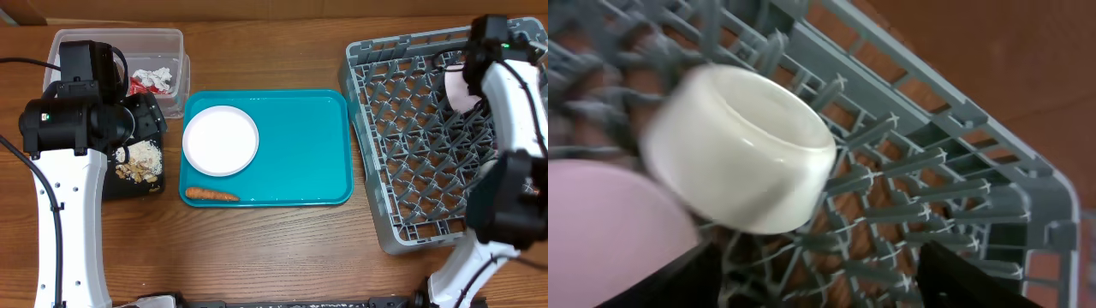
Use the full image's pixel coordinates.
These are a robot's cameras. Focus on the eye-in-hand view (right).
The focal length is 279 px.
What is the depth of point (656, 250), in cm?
13.5
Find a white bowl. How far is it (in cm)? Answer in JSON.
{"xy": [762, 175], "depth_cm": 14.5}
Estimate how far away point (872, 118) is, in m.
0.30
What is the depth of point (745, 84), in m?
0.17
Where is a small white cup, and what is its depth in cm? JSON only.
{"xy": [745, 150], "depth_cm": 14.0}
